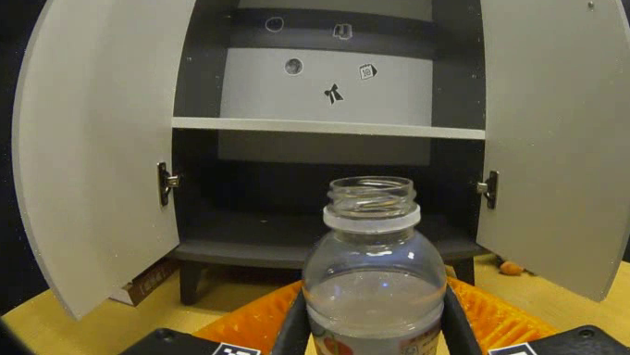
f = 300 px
**The bottle located at x=374, y=312 and the spot at x=475, y=125: which of them is farther from the lens?
[A] the spot at x=475, y=125
[B] the bottle located at x=374, y=312**
A

**From this vantage point, how far off is the spot at x=301, y=338?
[A] 10.8 cm
[B] 3.7 cm
[C] 6.3 cm**
A

**Estimate the true distance between the cabinet located at x=331, y=127 and the spot at x=475, y=125.
[A] 25.1 cm
[B] 46.1 cm
[C] 156.5 cm
[D] 85.0 cm**
A

**How far is the cabinet located at x=331, y=127 from me, looking through this camera?
[A] 66.4 cm
[B] 21.9 cm
[C] 38.1 cm
[D] 12.5 cm**
C

**Camera-to-spot at x=562, y=61 range?
[A] 43.2 cm
[B] 21.9 cm**
B

**For this photo, is the spot at x=398, y=207 or the spot at x=156, y=281 closer to the camera?
[A] the spot at x=398, y=207
[B] the spot at x=156, y=281**
A

